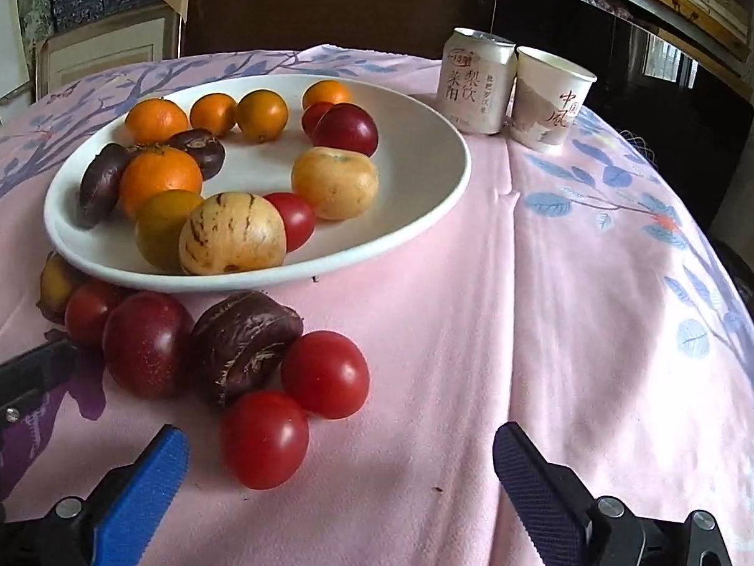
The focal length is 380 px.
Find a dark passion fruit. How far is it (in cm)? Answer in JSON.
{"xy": [242, 345], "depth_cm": 11.6}
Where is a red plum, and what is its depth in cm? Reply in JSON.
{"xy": [147, 342], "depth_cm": 11.7}
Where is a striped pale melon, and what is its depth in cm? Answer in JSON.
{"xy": [231, 235], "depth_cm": 12.2}
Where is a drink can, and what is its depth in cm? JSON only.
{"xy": [475, 82], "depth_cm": 25.2}
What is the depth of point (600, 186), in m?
0.244
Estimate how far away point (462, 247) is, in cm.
19.4
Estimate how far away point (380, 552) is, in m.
0.105
